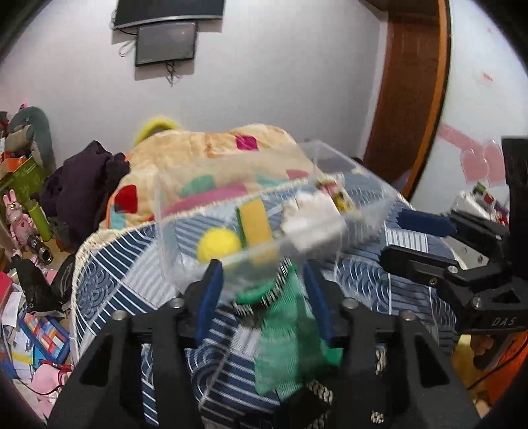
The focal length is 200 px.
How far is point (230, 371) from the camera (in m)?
0.134
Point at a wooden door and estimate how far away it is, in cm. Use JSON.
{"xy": [409, 99], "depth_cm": 139.4}
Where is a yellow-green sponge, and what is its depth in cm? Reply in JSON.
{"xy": [254, 221], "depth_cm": 20.2}
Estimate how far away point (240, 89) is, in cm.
129.6
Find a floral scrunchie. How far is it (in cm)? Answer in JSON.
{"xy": [340, 198], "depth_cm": 21.2}
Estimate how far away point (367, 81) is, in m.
1.660
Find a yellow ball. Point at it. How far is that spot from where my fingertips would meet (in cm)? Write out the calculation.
Where the fingertips would meet: pixel (264, 266), depth: about 13.1 cm
Yellow ball: pixel (218, 244), depth: about 18.9 cm
Ahead = object depth - fingertip depth = 18.9 - 13.1 = 5.8 cm
Right of the fingertips: about -4.4 cm
Down from the fingertips: about -0.5 cm
Total distance = sqrt(ahead^2 + right^2 + down^2) = sqrt(5.8^2 + (-4.4)^2 + (-0.5)^2) = 7.3 cm
